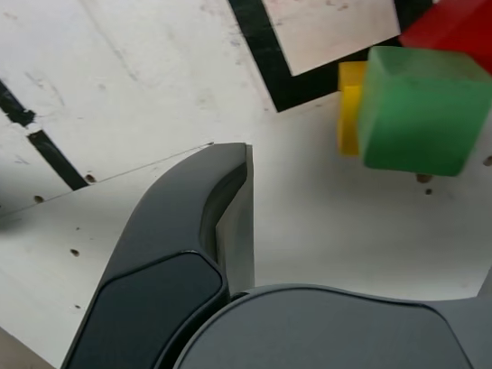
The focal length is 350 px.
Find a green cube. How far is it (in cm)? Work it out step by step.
Pixel: (426, 100)
Opposite edges: (361, 104), (484, 118)
Size in the image = sqrt((484 - 361)**2 + (118 - 104)**2) = 124 px
Actual size ~ 5.0 cm
Depth = focal length * actual size / size in the image = 350 * 5.0 / 124 = 14.1 cm
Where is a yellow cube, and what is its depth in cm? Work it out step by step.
Pixel: (352, 71)
Opposite edges: (344, 154), (353, 62)
Size in the image = sqrt((353 - 344)**2 + (154 - 62)**2) = 92 px
Actual size ~ 5.2 cm
Depth = focal length * actual size / size in the image = 350 * 5.2 / 92 = 19.8 cm
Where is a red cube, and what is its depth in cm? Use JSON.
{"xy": [476, 20], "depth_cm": 14.8}
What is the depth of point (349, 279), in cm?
31.1
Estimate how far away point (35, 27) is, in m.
0.219
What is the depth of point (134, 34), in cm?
21.2
